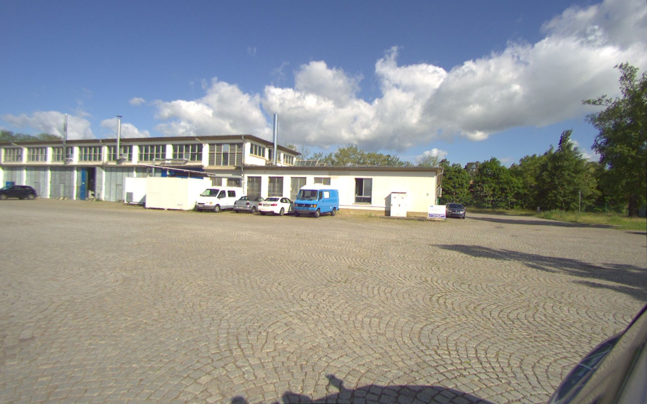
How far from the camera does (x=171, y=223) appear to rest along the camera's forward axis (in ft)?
51.4

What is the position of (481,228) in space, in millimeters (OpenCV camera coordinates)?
(10120, 1799, 20833)

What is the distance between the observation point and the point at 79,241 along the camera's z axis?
9.22 meters

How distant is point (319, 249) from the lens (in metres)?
9.49

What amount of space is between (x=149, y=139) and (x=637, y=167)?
147 feet

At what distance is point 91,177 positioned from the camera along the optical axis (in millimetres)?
45214

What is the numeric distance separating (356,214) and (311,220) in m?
8.34

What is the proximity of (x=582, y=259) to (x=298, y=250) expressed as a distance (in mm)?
9170

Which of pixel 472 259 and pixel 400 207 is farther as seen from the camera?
pixel 400 207

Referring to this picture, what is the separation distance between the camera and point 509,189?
6892 cm

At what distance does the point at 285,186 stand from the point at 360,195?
292 inches

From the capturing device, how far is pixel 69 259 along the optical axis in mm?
6864

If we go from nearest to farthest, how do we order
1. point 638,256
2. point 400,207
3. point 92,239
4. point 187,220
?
point 92,239, point 638,256, point 187,220, point 400,207

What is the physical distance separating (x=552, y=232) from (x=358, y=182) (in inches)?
626

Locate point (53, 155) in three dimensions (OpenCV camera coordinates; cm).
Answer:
(-3537, -549, 4450)

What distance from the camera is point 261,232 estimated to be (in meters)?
12.8

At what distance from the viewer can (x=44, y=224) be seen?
44.6 ft

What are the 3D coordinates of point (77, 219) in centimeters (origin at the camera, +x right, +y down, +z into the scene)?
(-1180, 98, 1632)

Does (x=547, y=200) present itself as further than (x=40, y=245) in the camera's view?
Yes

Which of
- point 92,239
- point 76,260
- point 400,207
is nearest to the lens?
point 76,260

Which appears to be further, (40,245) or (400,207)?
(400,207)

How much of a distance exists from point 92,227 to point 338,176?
20.7 meters

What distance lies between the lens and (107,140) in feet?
133
